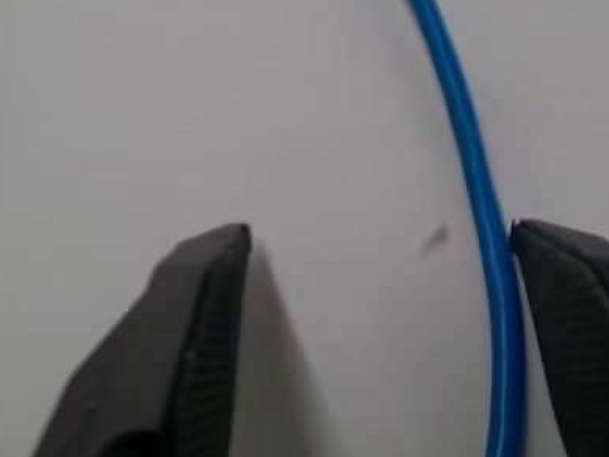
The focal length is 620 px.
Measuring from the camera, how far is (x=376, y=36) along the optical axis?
126 millimetres

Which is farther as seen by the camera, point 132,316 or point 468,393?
point 468,393

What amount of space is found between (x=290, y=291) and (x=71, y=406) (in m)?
0.04

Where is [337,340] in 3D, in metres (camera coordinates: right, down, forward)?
(0.005, 0.018, 0.099)

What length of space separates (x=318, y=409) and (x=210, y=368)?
0.090ft

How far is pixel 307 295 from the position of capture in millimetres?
102

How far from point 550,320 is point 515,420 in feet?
0.05

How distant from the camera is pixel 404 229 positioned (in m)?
0.11

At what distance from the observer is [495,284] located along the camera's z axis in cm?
9.7

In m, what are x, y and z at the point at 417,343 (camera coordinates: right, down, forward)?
(0.018, 0.018, 0.097)

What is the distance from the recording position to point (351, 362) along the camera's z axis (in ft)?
0.32

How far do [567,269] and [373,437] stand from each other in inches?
1.46

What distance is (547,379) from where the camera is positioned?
0.09 metres

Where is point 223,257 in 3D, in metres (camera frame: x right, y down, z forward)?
(-0.011, 0.004, 0.083)

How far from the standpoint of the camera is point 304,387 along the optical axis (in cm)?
9.6

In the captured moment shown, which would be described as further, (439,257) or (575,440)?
(439,257)

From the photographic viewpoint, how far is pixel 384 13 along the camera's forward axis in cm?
12.8

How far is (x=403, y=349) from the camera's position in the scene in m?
0.10

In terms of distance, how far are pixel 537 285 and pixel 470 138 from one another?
0.104 feet

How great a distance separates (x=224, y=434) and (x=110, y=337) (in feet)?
0.07

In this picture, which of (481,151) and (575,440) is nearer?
(575,440)
